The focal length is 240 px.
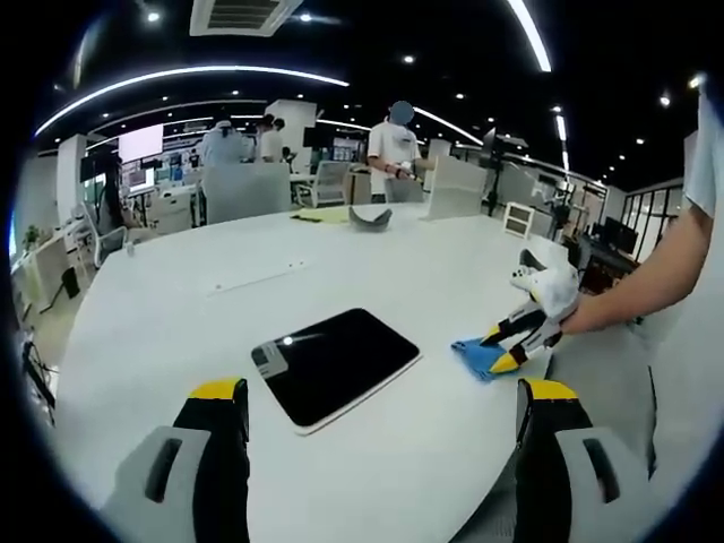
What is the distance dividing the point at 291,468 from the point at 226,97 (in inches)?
261.07

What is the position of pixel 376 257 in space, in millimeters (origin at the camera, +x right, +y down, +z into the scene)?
(-3, -59, 715)

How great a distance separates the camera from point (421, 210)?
146.5 cm

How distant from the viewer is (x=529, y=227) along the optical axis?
4.082ft

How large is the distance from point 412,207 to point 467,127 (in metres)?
4.86

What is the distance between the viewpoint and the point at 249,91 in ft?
12.17

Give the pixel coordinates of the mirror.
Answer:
(333,361)

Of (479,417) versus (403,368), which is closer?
(479,417)

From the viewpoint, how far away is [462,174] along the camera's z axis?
1318mm

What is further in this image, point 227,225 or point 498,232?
point 498,232

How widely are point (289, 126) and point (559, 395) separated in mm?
6376

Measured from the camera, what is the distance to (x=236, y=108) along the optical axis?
13.734ft

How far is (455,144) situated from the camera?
197.50 inches

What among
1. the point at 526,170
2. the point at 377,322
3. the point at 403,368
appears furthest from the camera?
the point at 526,170

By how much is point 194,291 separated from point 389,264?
0.52 m

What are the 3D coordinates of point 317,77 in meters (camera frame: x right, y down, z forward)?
(-1.142, -3.810, 3.302)

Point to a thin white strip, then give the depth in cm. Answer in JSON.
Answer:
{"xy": [256, 275], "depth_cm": 53.6}

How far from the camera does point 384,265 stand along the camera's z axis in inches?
26.35

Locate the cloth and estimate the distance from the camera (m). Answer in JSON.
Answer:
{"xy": [479, 358], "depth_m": 0.357}

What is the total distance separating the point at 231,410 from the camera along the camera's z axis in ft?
0.22

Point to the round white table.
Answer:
[171, 317]
